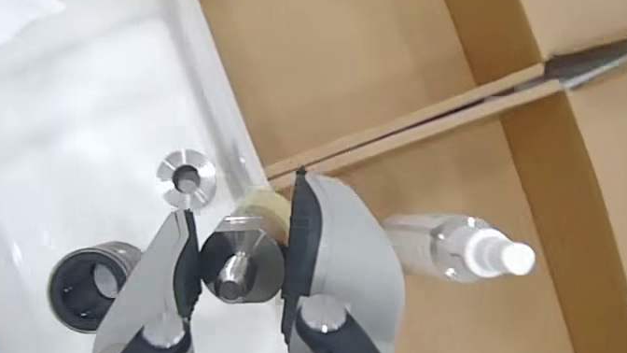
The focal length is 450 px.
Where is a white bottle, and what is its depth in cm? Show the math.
Location: (443, 246)
Opposite edges: (455, 281), (461, 215)
Span in the image = sqrt((461 - 455)**2 + (281 - 215)**2) = 66 px
True span ~ 3.7 cm
Distance from the camera = focal length * true span / span in the image = 450 * 3.7 / 66 = 25.2 cm
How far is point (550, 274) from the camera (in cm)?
35.2
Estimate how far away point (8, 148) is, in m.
0.328
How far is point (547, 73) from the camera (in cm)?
28.5
